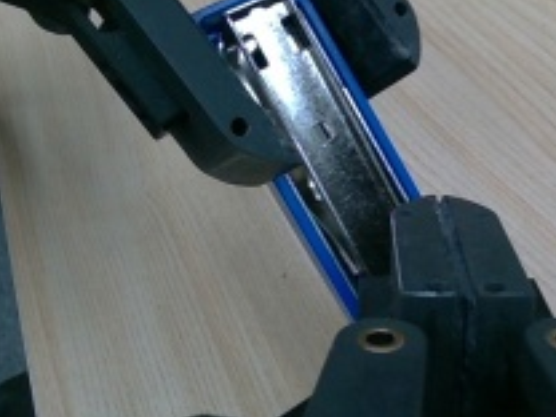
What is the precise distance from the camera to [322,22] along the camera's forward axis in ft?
0.400

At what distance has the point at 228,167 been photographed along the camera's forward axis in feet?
0.347

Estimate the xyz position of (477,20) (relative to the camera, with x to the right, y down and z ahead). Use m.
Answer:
(0.090, -0.086, 0.252)

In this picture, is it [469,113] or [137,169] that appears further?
[137,169]

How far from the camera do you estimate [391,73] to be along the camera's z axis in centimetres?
11.6

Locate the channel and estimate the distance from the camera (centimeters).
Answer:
[316,148], 11.3 centimeters

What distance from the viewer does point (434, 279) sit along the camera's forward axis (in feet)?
0.255

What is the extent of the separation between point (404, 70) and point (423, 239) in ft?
0.139

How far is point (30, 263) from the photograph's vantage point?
0.726 ft

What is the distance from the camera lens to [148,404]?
17.6 cm

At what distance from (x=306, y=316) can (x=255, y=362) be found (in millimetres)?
20

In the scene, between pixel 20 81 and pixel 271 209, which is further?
pixel 20 81

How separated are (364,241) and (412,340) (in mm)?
39

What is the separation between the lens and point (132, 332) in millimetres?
193

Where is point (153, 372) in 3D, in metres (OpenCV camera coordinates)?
(-0.036, 0.049, 0.182)

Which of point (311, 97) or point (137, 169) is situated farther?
point (137, 169)

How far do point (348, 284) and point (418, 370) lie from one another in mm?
43

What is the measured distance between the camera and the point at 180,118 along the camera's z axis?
4.19 inches
